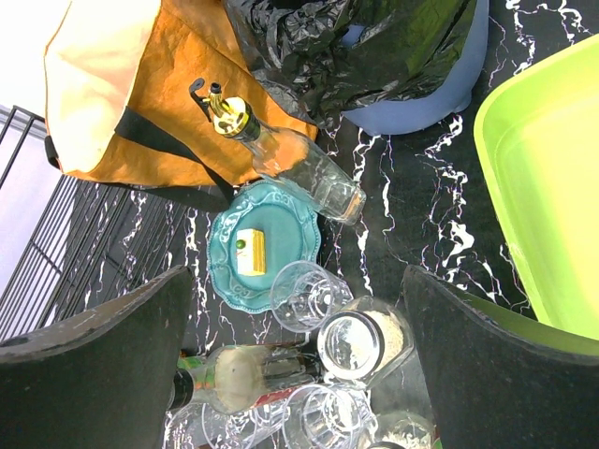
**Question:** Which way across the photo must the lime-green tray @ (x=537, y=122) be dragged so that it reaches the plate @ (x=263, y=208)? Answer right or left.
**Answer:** Left.

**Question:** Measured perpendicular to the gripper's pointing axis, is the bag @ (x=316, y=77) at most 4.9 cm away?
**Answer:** Yes.

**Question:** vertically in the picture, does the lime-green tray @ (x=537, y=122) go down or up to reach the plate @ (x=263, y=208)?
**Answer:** Down.

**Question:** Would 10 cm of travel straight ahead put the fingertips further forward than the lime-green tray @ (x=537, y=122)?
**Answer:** No.

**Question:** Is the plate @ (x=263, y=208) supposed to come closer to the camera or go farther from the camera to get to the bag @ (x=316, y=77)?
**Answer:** Closer.

